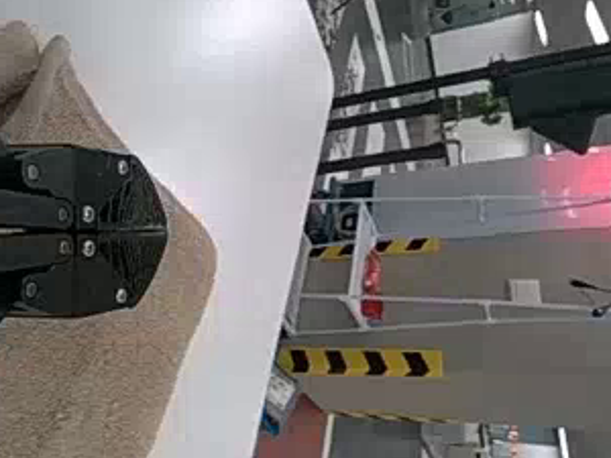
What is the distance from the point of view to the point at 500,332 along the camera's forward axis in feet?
6.14

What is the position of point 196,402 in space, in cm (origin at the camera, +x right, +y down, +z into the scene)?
(-8.4, 13.3, 34.1)

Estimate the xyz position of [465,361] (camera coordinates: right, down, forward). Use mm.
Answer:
(684, 567, 1871)

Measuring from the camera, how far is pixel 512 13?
9174 mm

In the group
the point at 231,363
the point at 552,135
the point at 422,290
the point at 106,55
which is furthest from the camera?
the point at 422,290

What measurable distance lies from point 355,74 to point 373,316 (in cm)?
285.6

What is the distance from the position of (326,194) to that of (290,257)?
2254 millimetres

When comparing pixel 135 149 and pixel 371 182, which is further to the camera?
pixel 371 182

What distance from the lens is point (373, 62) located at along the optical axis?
16.218 feet

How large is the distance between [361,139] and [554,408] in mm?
2813

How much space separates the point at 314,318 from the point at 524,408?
109.5cm

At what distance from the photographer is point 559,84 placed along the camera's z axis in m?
1.71

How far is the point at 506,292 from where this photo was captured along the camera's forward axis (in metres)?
1.98

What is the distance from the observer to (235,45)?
1.460 feet

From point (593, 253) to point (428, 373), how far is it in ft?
2.96

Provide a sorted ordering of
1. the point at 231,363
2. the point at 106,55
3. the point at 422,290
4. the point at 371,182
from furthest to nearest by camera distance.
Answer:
the point at 371,182 → the point at 422,290 → the point at 231,363 → the point at 106,55

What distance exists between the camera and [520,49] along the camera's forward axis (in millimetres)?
8750

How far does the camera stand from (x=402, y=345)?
78.92 inches

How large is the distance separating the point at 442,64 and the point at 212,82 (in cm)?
1005.7

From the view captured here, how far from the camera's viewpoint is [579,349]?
172.2 centimetres

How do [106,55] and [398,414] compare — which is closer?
[106,55]

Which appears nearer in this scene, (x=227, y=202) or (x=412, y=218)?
(x=227, y=202)

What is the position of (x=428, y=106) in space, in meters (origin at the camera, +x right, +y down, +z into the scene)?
(0.629, -0.624, 2.240)
